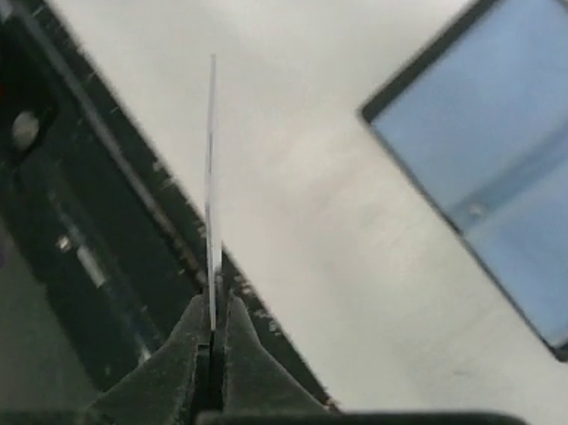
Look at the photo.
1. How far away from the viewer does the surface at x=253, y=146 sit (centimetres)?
The surface at x=253, y=146 sits about 35.6 centimetres away.
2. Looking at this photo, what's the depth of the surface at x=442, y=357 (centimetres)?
About 29.7 centimetres from the camera.
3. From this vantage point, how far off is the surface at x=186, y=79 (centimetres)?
The depth is 38.3 centimetres.
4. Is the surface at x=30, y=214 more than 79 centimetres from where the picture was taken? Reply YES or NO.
NO
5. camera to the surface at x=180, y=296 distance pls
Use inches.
Estimated at 15.2 inches.
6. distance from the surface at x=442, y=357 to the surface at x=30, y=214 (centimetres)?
About 33.9 centimetres, straight-line.
